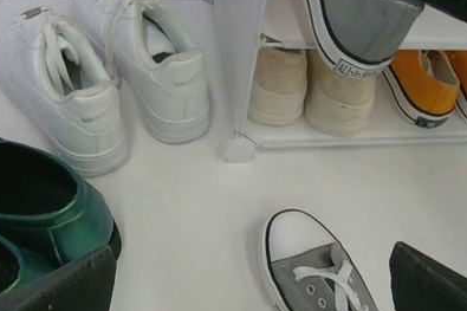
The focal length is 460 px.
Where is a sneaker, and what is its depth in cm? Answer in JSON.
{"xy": [141, 34], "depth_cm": 48.8}
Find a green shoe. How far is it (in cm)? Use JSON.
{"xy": [6, 187], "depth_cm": 40.8}
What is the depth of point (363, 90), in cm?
51.6
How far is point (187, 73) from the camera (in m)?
0.457
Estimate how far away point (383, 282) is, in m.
0.469
